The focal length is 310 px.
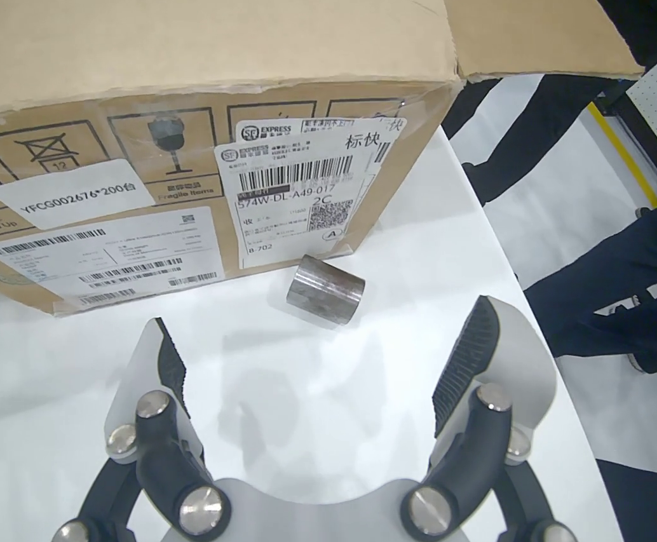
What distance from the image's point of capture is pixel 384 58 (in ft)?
0.355

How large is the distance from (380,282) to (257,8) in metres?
0.194

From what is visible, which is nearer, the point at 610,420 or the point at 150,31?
the point at 150,31

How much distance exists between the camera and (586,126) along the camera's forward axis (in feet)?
5.036

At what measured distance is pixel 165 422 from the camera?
0.242 feet

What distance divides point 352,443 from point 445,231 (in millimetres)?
196

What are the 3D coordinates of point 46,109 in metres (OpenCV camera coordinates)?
(-0.080, -0.045, 0.083)

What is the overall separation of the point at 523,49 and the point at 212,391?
10.14 inches

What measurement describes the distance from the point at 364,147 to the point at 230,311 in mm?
152

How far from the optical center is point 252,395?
20.8 cm

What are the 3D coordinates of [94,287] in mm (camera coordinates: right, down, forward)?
(-142, 11, 182)

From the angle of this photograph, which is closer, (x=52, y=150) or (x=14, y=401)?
(x=52, y=150)

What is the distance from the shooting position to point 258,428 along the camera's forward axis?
201 millimetres

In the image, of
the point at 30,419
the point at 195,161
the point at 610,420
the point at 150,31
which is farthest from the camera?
the point at 610,420

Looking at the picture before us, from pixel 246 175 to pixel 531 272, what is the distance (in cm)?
125.2

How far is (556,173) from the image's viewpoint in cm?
133.9

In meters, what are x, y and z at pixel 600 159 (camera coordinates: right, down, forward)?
(1.367, -0.561, 1.455)

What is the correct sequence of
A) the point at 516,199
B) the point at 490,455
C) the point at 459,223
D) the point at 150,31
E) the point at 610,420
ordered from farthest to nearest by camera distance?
the point at 516,199 → the point at 610,420 → the point at 459,223 → the point at 150,31 → the point at 490,455

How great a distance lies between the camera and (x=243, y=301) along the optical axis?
0.230 m

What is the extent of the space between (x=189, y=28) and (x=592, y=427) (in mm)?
1317

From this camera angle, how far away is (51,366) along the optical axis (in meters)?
0.194

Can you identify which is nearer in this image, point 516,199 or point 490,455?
point 490,455

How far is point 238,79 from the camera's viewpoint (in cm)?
9.4
